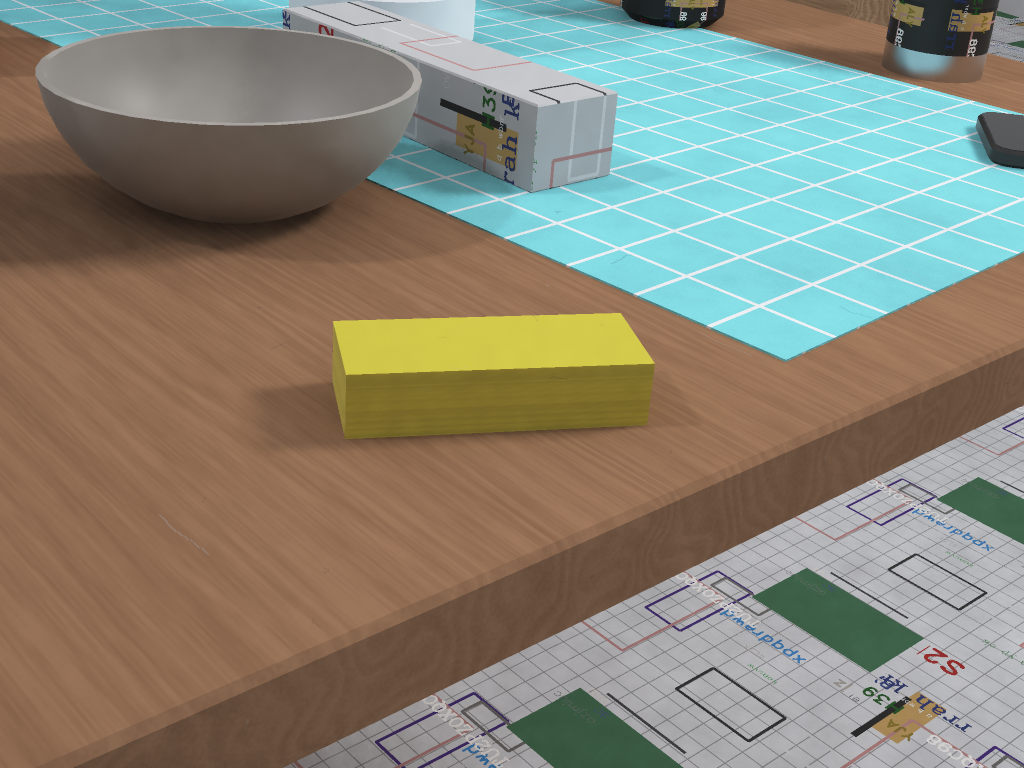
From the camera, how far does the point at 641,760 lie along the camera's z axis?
1.187 meters

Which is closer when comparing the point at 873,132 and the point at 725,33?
the point at 873,132

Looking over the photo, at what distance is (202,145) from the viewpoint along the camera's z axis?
45.3cm

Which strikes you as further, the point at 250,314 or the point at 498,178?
the point at 498,178

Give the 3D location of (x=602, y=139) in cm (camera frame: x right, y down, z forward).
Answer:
(3.7, -10.1, 57.0)

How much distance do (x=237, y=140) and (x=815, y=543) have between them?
3.832 feet

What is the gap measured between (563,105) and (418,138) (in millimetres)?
83

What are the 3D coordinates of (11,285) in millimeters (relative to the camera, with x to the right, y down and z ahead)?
(-161, -32, 444)

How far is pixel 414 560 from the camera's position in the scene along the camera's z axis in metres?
0.323

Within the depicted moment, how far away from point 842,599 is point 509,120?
3.241ft

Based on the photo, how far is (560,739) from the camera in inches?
47.38

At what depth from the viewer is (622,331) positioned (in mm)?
398

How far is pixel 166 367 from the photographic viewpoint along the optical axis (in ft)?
1.315

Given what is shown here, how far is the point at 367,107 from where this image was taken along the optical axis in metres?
0.555

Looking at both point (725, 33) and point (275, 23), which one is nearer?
point (275, 23)

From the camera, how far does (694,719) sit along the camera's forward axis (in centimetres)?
123.9

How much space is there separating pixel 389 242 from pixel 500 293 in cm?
5.7
